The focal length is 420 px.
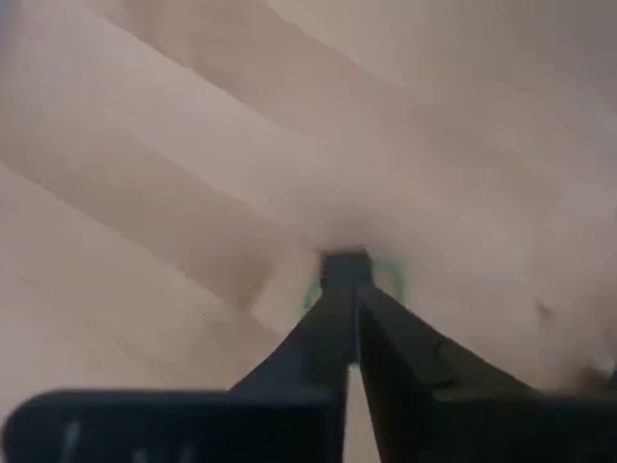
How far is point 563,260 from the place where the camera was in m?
0.22

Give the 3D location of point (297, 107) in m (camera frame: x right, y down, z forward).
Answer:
(-0.006, -0.064, 0.214)

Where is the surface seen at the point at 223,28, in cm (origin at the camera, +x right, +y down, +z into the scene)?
(-4.4, -10.4, 21.2)

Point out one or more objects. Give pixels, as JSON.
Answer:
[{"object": "thin green band", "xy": [387, 273]}]

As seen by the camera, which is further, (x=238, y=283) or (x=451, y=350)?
(x=238, y=283)

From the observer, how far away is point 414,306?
21.8 cm

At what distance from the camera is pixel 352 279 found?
0.21 m

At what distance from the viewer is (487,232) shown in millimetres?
216

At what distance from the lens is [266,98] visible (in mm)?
214

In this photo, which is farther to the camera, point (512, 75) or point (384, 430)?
point (512, 75)

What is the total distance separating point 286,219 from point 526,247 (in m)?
0.13

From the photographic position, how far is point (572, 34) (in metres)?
0.21

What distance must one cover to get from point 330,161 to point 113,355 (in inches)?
6.09

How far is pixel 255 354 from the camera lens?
22.1 centimetres

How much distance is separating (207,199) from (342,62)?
99 mm

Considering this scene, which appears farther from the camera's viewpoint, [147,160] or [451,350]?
[147,160]

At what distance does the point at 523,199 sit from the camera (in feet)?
0.70

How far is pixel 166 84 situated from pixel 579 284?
9.38 inches
